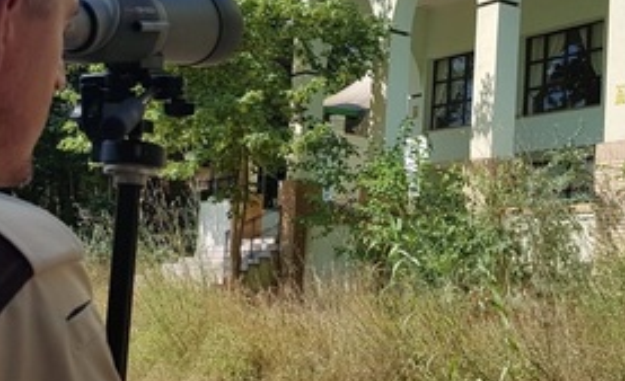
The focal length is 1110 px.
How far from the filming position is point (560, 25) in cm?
1804

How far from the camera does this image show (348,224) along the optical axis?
1429cm

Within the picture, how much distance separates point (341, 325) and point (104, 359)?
6916 millimetres

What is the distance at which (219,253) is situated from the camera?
50.0 ft

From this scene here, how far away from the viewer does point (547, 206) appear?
30.8 ft

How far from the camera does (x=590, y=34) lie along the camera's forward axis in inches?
690

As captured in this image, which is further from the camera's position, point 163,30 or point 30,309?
point 163,30

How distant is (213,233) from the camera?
598 inches

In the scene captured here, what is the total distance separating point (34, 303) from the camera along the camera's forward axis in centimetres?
91

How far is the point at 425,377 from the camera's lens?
720cm

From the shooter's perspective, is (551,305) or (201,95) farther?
(201,95)

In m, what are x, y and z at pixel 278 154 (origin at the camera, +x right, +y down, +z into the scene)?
(-0.44, -0.47, 14.34)

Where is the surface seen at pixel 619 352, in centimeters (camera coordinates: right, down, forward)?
(177, 93, 651)

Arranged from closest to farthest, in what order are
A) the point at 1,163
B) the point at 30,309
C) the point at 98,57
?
the point at 30,309, the point at 1,163, the point at 98,57

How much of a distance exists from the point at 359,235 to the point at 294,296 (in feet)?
12.1

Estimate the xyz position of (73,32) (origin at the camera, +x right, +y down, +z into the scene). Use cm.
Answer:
(-41, -27, 188)

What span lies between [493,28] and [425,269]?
561cm

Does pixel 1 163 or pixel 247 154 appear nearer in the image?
pixel 1 163

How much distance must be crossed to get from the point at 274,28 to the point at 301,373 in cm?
796

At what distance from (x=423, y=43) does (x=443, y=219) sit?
990 centimetres

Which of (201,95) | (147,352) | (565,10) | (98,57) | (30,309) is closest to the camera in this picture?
(30,309)

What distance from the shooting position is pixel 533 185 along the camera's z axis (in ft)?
33.2

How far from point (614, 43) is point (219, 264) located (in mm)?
5573
